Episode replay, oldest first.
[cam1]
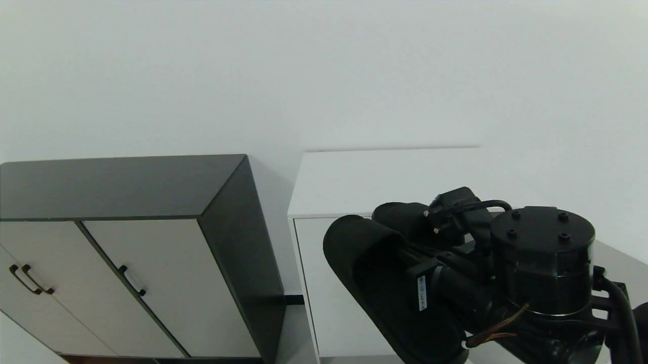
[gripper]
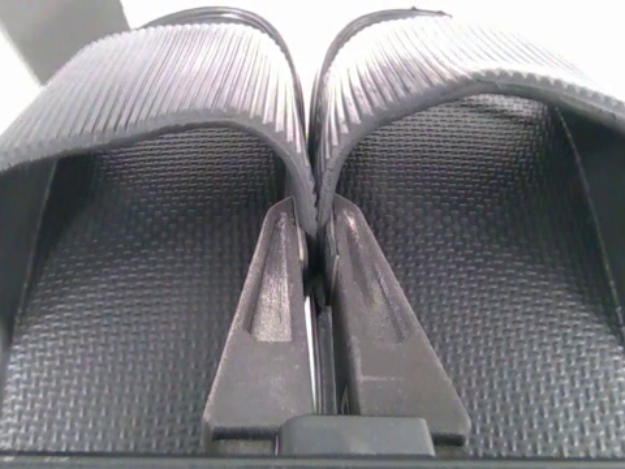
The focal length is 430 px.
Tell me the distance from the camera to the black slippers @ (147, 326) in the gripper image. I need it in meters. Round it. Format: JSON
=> {"result_m": 0.14}
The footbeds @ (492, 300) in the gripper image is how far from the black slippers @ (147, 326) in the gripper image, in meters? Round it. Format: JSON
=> {"result_m": 0.12}
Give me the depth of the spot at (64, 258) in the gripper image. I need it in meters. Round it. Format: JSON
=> {"result_m": 0.15}
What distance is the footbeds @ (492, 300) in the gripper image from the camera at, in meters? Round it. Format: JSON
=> {"result_m": 0.15}
